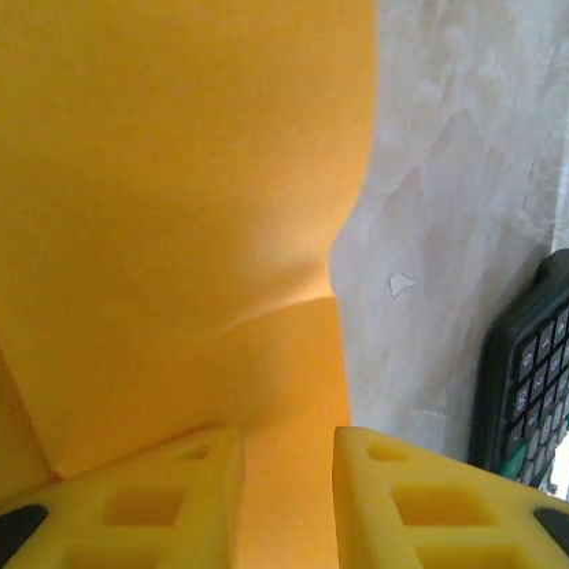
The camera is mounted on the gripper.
- TCP advance needed to reach the black calculator: 14.1 cm
- L/R offset from the jaws to the black calculator: Right by 13.0 cm
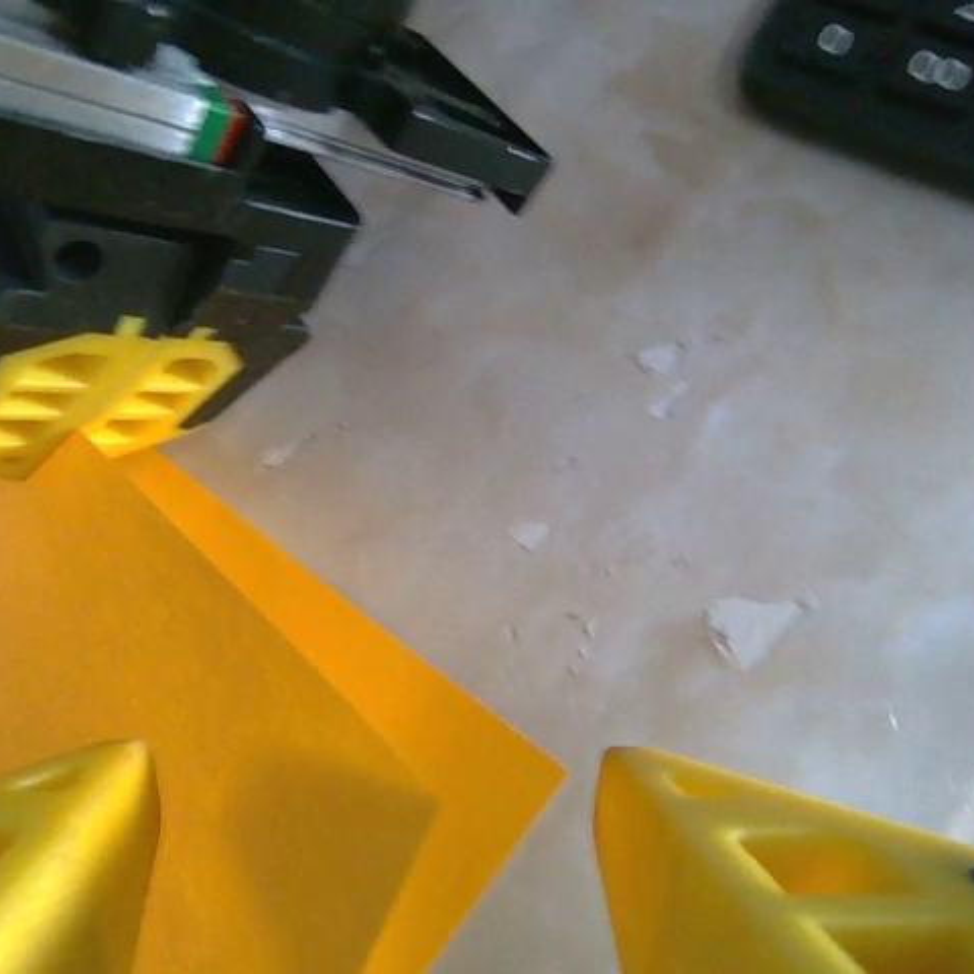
- TCP advance needed to reach the black calculator: 11.7 cm
- L/R offset from the jaws to the black calculator: Right by 11.3 cm
